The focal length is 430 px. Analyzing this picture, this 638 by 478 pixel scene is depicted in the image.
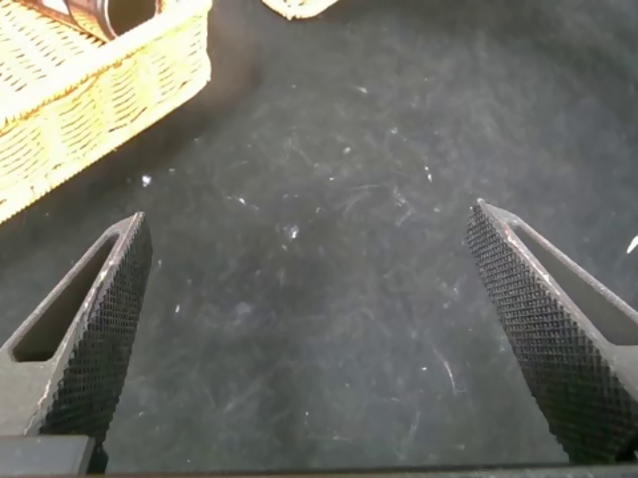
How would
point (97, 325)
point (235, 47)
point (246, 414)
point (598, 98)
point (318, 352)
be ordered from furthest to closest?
point (598, 98)
point (235, 47)
point (318, 352)
point (246, 414)
point (97, 325)

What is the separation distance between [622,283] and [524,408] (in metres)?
0.114

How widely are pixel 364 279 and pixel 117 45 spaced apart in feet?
0.571

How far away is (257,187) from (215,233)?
38 millimetres

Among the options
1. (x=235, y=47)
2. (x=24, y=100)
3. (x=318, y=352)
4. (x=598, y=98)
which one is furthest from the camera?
(x=598, y=98)

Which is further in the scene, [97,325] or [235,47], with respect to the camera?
[235,47]

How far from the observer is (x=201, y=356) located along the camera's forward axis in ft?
0.686

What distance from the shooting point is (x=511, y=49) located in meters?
0.357

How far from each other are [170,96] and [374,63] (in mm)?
151

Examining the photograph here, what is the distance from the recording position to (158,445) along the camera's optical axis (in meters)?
0.189

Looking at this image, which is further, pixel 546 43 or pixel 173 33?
pixel 546 43

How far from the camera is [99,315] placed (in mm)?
79

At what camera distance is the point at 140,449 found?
0.187m

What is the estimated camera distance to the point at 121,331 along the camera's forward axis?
9.0cm

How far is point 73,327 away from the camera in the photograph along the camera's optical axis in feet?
0.237

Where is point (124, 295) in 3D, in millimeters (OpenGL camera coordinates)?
(-44, -13, -93)

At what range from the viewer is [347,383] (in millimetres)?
222

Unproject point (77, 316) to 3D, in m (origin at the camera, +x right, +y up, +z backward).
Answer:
(-0.044, -0.014, -0.075)

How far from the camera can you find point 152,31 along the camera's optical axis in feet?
0.654

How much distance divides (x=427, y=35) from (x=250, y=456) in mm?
319

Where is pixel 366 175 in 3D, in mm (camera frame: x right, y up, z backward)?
(29, 40, -276)

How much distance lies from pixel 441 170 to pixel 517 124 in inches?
3.19

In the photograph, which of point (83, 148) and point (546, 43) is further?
point (546, 43)
